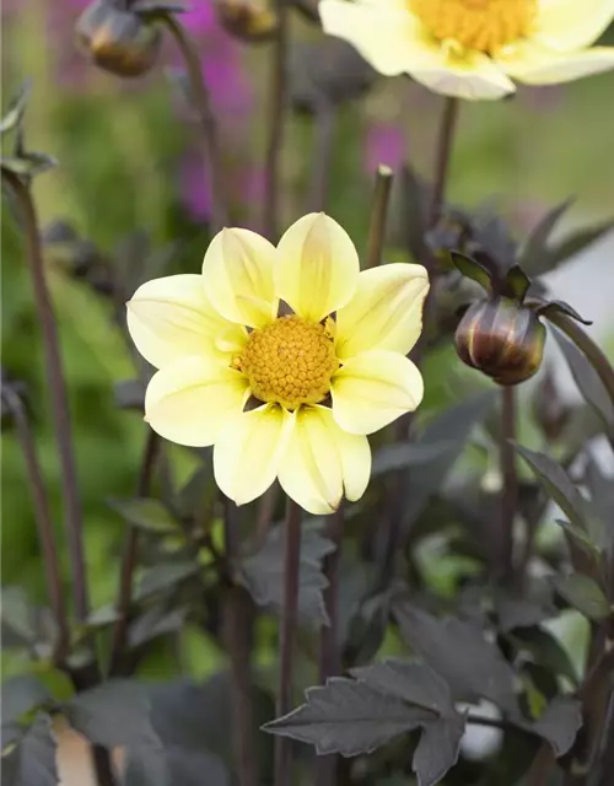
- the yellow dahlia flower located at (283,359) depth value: 432 millimetres
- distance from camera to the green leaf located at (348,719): 472 millimetres
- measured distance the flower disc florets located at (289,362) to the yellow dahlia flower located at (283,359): 2 millimetres
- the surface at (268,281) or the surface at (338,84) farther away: the surface at (338,84)
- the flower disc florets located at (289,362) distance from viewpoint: 432 millimetres
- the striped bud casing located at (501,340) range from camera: 434 millimetres
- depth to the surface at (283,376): 431 millimetres
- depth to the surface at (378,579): 579 millimetres
